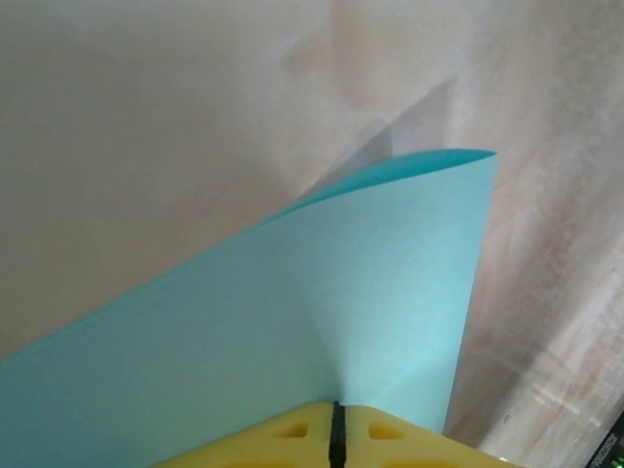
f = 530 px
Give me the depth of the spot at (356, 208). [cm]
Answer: Its depth is about 7.7cm.
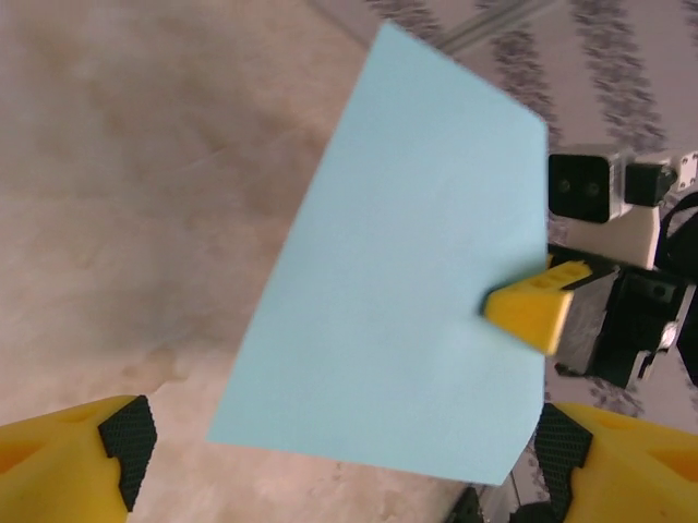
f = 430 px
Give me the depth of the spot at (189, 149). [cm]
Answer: Its depth is about 34.1cm.
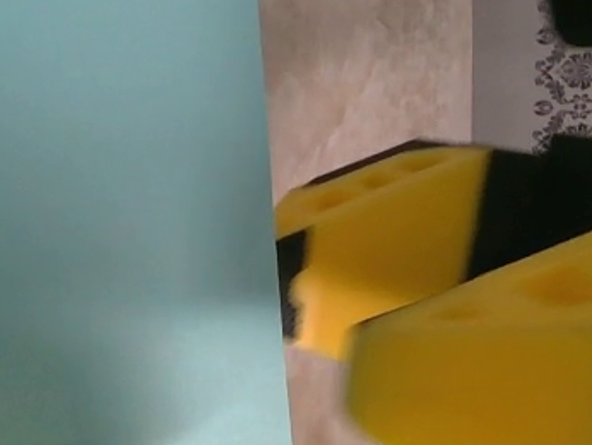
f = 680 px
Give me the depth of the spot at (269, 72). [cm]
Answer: Its depth is about 23.4cm.
